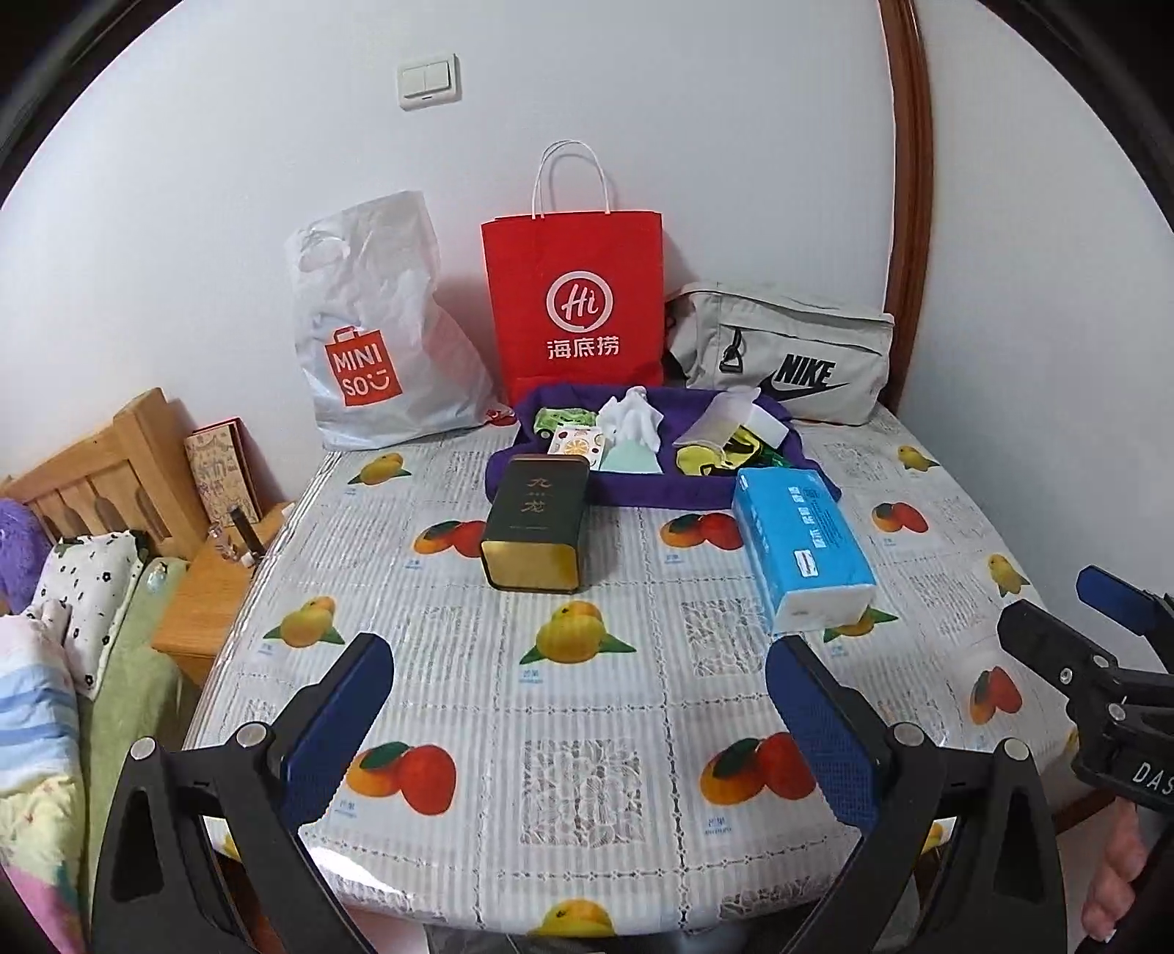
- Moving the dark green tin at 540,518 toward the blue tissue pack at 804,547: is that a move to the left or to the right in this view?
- right
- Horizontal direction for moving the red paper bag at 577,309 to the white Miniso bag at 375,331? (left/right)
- left
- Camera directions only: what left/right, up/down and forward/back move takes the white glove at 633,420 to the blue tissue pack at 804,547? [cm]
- right: 11.5 centimeters, down: 13.8 centimeters, back: 20.6 centimeters
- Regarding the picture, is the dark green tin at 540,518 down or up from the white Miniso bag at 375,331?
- down
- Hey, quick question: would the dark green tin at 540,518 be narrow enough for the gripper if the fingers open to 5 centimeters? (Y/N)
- N
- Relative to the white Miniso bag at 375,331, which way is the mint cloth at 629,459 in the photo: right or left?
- right
